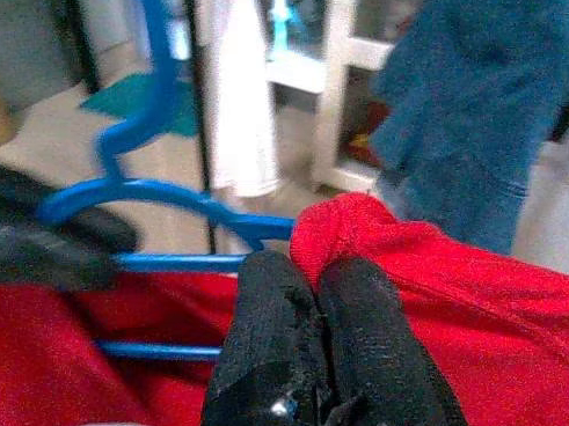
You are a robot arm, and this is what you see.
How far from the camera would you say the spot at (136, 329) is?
Close to 16.9 centimeters.
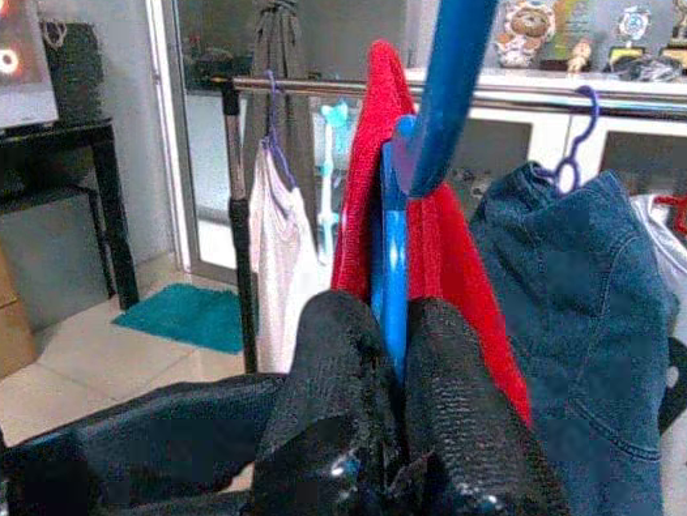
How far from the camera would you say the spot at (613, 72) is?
Close to 102.0 centimeters.
